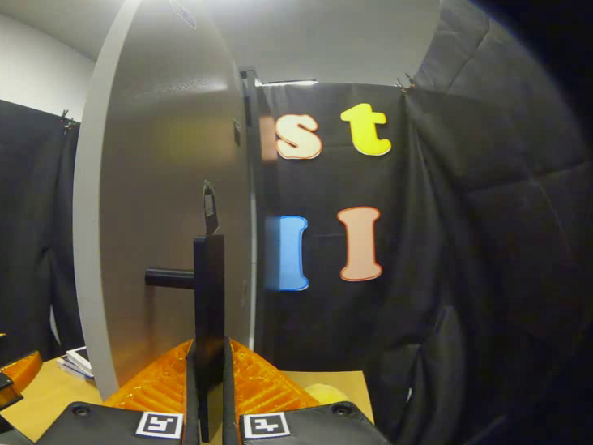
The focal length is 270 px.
The scene depth at the spot at (249, 76) is 44.2 cm.
In the real scene, the spot at (70, 237) and the spot at (125, 396) are separated by 109.2 cm, point to point.
The camera is separated from the spot at (194, 156) by 17.5 cm.
The estimated distance from the spot at (2, 295) to the spot at (249, 76) is 129.4 cm.
The vector from the spot at (338, 70) to the spot at (194, 156) has a length of 122.4 cm.
